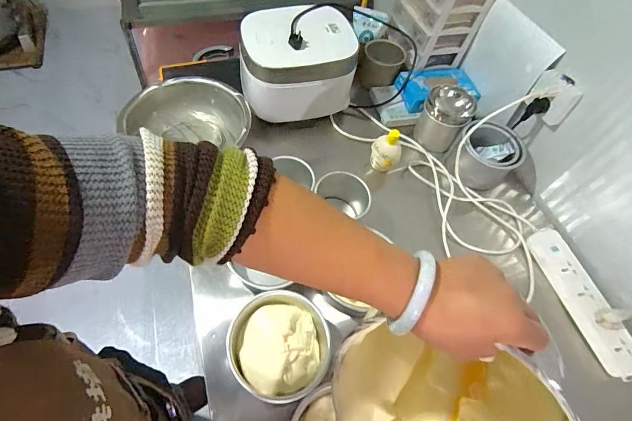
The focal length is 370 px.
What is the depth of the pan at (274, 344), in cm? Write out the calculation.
Edge pixels: (278, 290), (278, 405)
Physical span ~ 18.5 cm
Span in pixels = 405 - 290 = 115 px
Depth = focal length * physical span / span in pixels = 370 * 18.5 / 115 = 59.5 cm
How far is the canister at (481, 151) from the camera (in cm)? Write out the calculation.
Edge pixels: (511, 130), (461, 183)
Physical span ~ 16.4 cm
Span in pixels = sqrt((511 - 461)**2 + (183 - 130)**2) = 73 px
Depth = focal length * physical span / span in pixels = 370 * 16.4 / 73 = 83.1 cm
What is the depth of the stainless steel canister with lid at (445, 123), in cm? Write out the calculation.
Edge pixels: (463, 88), (420, 145)
Physical span ~ 17.0 cm
Span in pixels = sqrt((463 - 420)**2 + (145 - 88)**2) = 71 px
Depth = focal length * physical span / span in pixels = 370 * 17.0 / 71 = 88.6 cm
